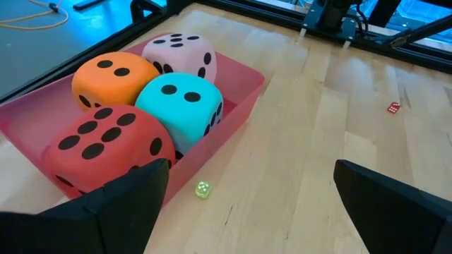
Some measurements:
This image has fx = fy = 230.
Prompt: Would the tiny yellow-green die at (203, 188) have to shift left in the image to move horizontally toward the orange die at (114, 90)?
Response: yes

Prompt: Someone behind the camera has a finger on the tiny yellow-green die at (203, 188). Should I tell them to slide it right or left to reach the red die at (116, 138)?
Response: left

